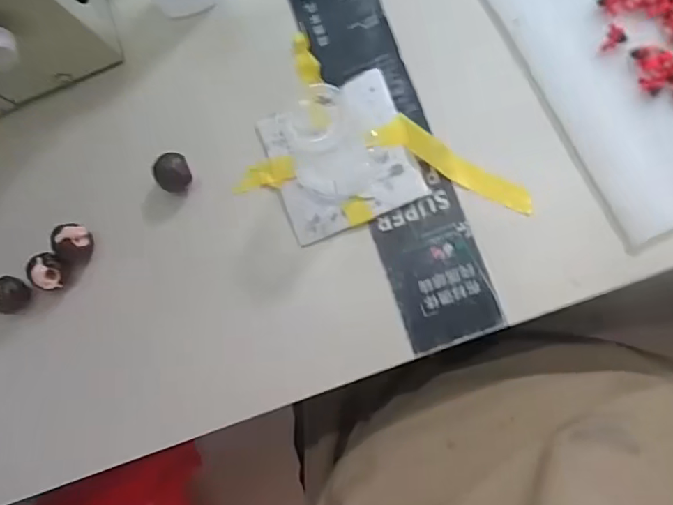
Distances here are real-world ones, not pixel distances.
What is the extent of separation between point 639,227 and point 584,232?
31 mm

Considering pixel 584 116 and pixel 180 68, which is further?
pixel 180 68

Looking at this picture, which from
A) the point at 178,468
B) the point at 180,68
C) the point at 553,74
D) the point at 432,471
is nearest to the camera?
the point at 432,471

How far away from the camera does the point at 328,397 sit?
1.506ft

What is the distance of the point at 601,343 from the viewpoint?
1.243ft

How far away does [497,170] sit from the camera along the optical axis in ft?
1.094

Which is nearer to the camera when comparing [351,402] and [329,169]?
[329,169]

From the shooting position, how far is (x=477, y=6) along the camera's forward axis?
0.351 meters

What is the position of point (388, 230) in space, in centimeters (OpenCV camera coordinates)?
(3.4, -1.4, 34.3)

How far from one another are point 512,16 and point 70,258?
0.336 m

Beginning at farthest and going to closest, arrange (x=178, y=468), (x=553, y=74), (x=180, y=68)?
(x=178, y=468) > (x=180, y=68) > (x=553, y=74)

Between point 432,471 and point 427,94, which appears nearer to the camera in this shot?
point 432,471

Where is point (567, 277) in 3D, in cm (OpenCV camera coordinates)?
(14.1, 1.5, 31.5)

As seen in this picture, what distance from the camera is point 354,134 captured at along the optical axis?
13.73 inches

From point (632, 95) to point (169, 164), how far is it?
0.292 meters

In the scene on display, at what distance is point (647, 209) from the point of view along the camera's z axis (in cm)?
30.7

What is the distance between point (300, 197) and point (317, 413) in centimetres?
21.0

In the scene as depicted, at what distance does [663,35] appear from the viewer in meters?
0.315

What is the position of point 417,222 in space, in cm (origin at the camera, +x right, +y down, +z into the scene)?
(5.2, -1.9, 33.9)

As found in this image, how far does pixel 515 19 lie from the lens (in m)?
0.343

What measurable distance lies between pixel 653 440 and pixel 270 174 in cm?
26.9

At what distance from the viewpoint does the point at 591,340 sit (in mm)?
386

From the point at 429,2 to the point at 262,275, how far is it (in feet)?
0.700
